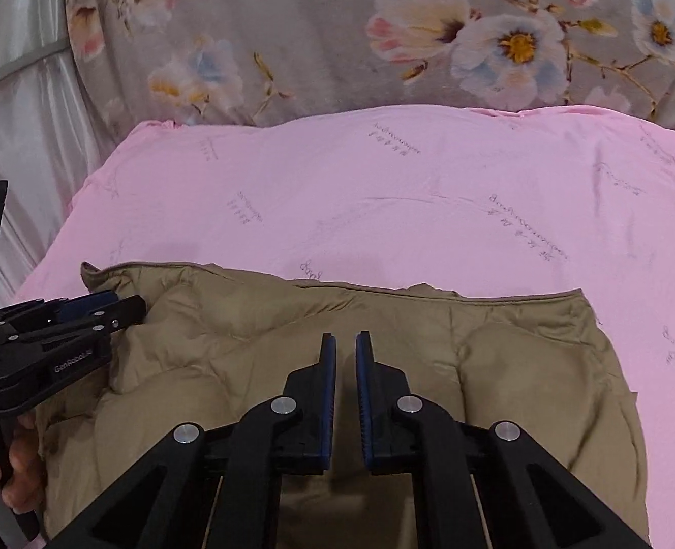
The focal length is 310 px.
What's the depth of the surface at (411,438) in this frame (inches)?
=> 2.7 in
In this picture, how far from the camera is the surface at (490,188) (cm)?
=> 32.5 cm
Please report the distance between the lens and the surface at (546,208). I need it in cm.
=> 28.5 cm
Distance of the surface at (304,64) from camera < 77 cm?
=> yep
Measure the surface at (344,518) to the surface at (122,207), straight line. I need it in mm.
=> 583 mm
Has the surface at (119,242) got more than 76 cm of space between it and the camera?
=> nope
